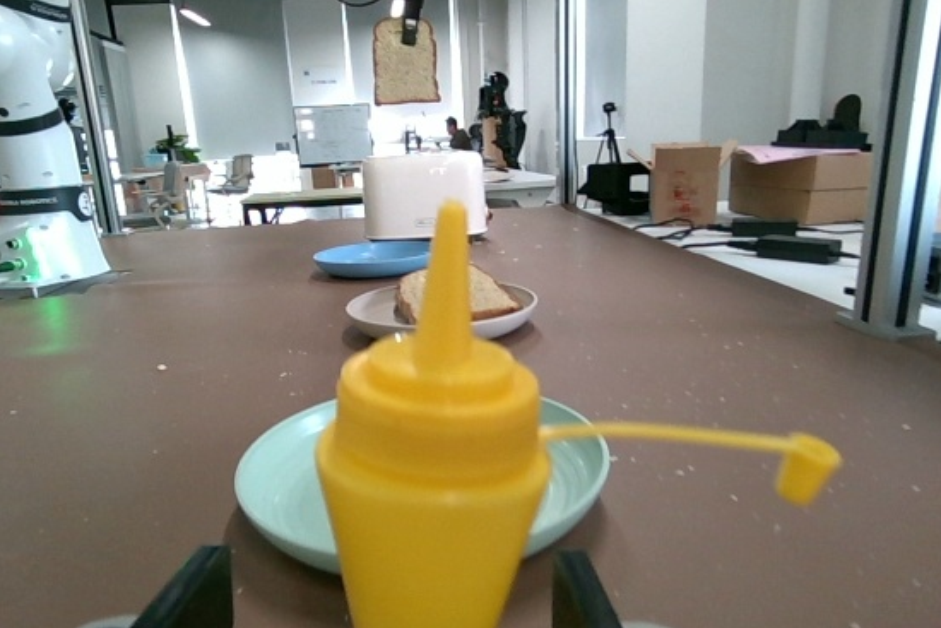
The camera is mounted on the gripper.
Question: Would a person facing the camera need to reach to their left to get the mint-green plate at (274, 490)?
Answer: No.

Question: If the camera pans steadily, which direction, right or left, makes the mint-green plate at (274, 490) drop out of view soonest?
Answer: Right.

